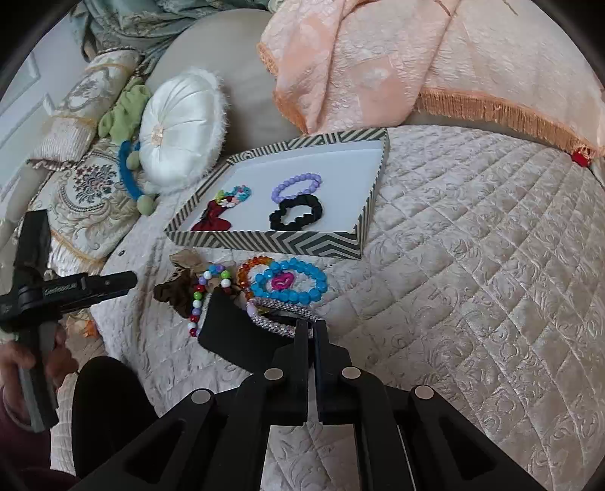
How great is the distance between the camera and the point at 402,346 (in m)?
0.147

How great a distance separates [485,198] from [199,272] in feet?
1.122

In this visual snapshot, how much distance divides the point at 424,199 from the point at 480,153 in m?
0.163

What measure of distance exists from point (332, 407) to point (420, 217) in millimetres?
211

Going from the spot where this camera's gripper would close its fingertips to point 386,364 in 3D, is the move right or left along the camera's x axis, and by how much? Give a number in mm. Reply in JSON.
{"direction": "right", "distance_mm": 55}

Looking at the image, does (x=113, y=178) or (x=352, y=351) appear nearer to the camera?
(x=352, y=351)

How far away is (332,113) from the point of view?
41.0 cm

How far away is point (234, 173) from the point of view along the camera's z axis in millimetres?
462

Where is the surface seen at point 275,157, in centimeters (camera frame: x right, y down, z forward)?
(-5.5, -21.4, 41.3)

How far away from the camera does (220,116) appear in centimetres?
45.8

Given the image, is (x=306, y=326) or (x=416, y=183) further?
(x=416, y=183)

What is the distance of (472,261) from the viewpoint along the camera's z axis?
0.539ft

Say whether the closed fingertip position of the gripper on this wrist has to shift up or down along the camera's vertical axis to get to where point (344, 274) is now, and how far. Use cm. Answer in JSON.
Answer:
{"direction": "up", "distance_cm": 3.1}

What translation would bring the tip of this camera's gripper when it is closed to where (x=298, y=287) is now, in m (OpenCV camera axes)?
(-0.006, -0.019, 0.087)

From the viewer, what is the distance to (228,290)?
224 millimetres

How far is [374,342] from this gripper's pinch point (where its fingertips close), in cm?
6.0

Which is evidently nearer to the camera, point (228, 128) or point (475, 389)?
point (475, 389)

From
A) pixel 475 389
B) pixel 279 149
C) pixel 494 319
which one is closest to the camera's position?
pixel 475 389

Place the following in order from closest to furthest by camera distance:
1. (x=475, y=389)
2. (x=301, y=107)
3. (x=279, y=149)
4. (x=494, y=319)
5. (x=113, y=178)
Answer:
1. (x=475, y=389)
2. (x=494, y=319)
3. (x=279, y=149)
4. (x=301, y=107)
5. (x=113, y=178)

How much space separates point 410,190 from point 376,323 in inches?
6.76

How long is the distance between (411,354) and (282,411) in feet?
0.367

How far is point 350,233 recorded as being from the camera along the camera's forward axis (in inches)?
7.23

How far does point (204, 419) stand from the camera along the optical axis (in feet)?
0.179

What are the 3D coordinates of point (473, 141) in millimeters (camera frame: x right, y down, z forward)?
(277, -208, 266)

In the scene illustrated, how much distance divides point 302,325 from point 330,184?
23.2 cm

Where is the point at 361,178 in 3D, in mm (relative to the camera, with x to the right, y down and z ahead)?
(74, -117, 284)

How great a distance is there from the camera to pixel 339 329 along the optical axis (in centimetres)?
17.5
